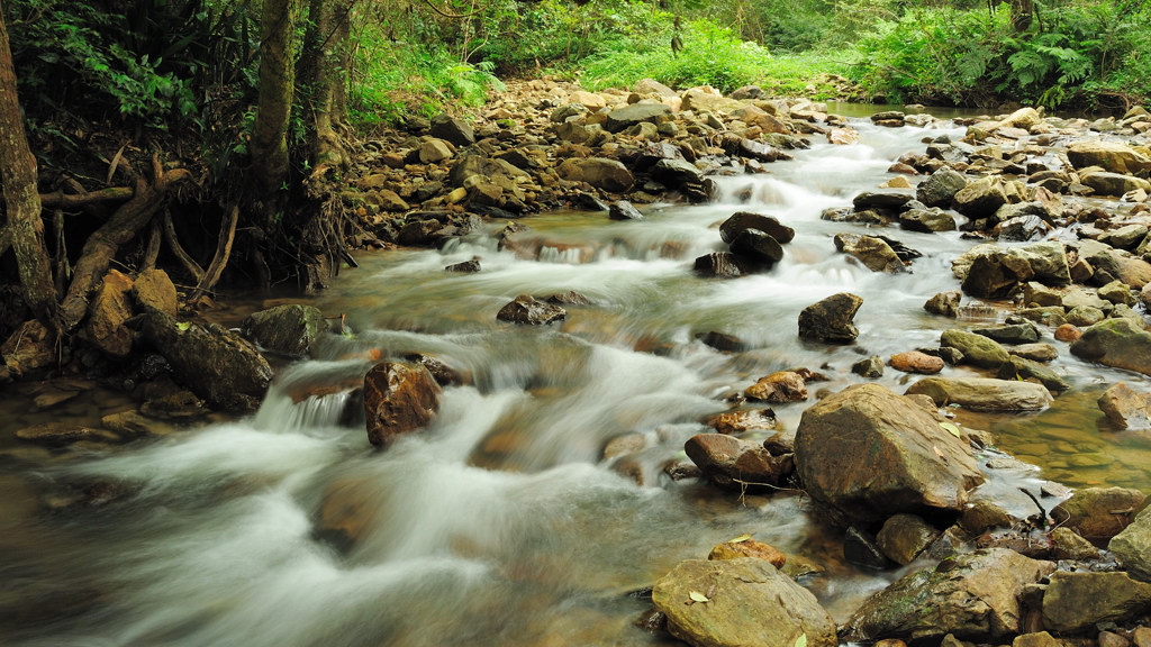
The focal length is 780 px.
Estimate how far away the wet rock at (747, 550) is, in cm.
343.8
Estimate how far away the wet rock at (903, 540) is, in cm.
334.8
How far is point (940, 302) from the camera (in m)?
6.938
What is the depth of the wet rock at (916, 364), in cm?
550.4
